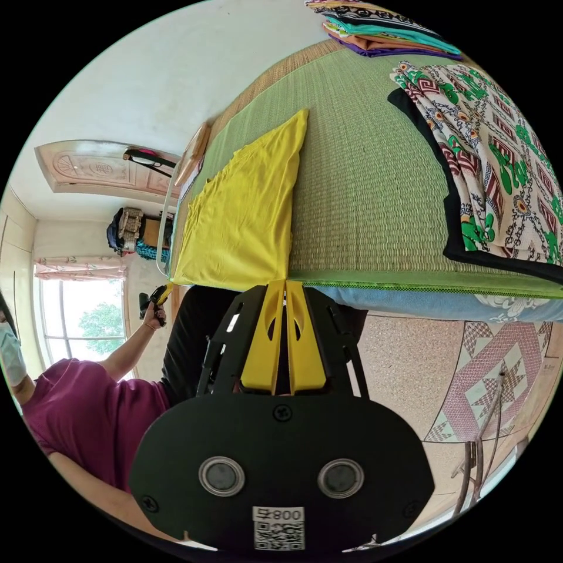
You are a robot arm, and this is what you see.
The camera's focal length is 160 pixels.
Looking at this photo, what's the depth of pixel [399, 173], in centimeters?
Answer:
Maybe 14.9cm.
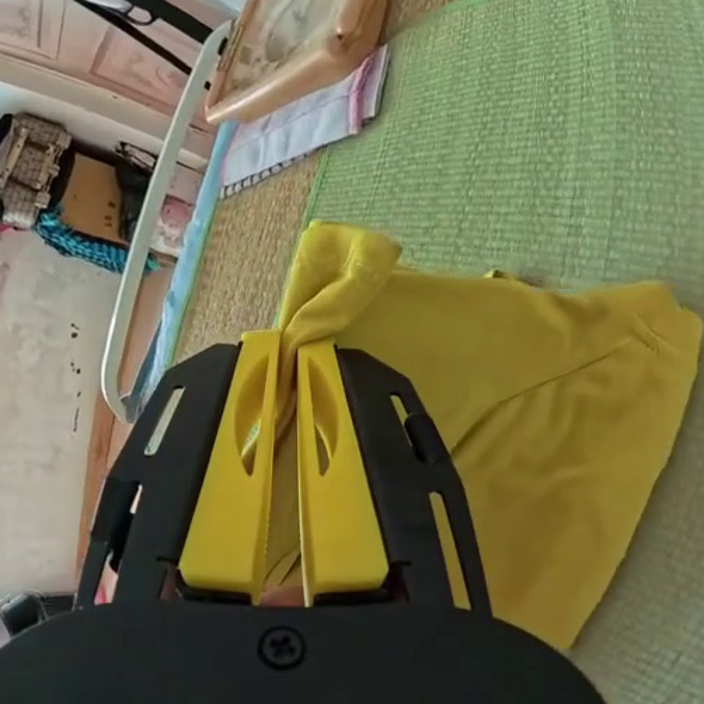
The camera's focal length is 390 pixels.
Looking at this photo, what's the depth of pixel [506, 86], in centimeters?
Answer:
Maybe 27.8cm.
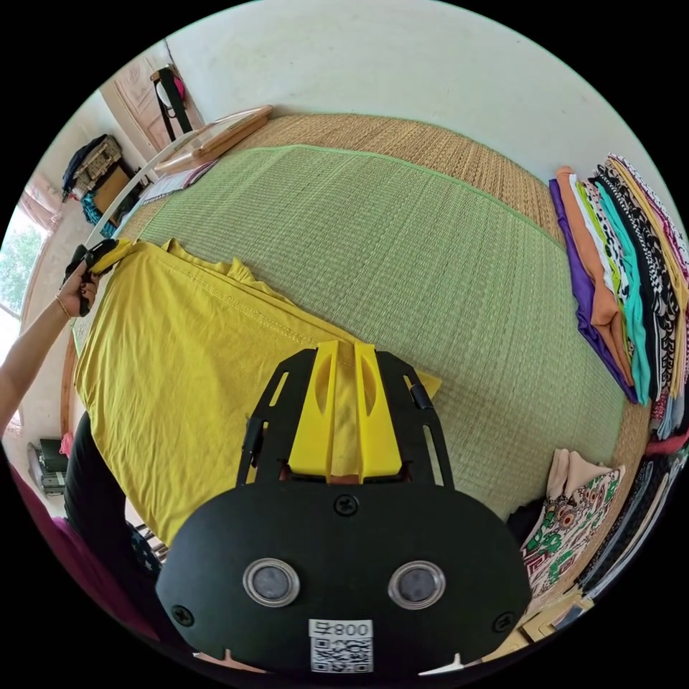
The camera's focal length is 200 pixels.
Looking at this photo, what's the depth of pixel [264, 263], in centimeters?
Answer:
Maybe 23.8cm.
